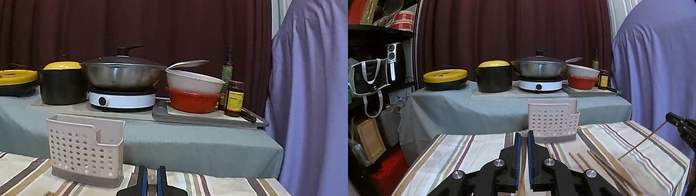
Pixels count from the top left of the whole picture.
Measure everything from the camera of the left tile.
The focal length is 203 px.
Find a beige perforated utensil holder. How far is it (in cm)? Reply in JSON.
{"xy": [85, 154], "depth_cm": 43.6}
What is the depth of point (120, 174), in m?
0.478
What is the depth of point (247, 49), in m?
0.845
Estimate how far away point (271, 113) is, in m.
0.824
